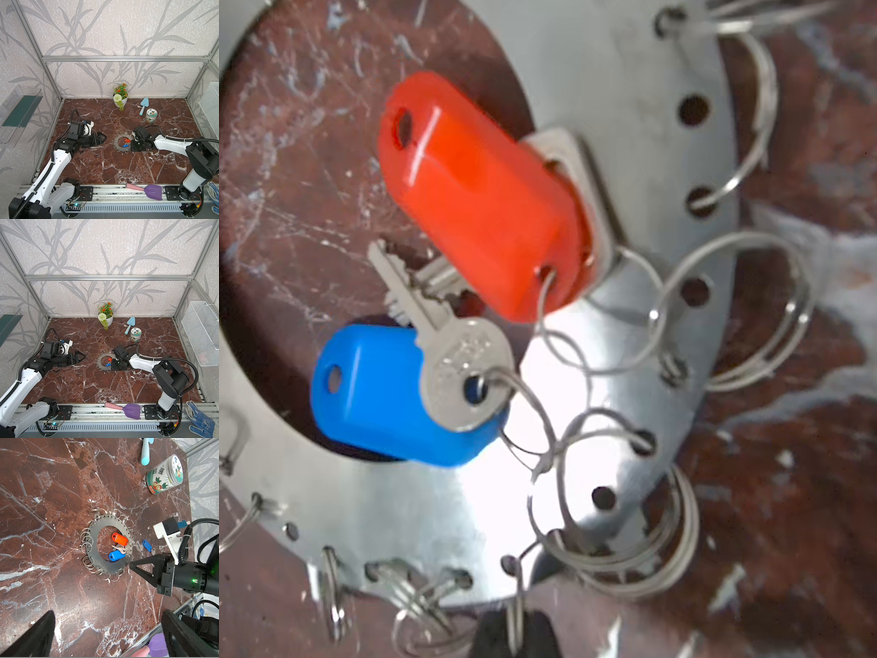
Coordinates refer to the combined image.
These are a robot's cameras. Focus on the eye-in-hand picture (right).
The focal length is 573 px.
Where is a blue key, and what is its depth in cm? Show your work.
Location: (385, 404)
Opposite edges: (390, 457), (421, 350)
Size in pixels = √((421 - 390)² + (457 - 350)²) = 111 px
True size ≈ 2.1 cm
Distance from the camera = focal length × true size / size in pixels = 573 × 2.1 / 111 = 10.8 cm
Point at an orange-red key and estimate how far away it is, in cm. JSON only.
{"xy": [480, 202], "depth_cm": 8.8}
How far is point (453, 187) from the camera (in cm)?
9.0
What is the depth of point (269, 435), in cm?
13.2
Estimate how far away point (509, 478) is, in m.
0.10
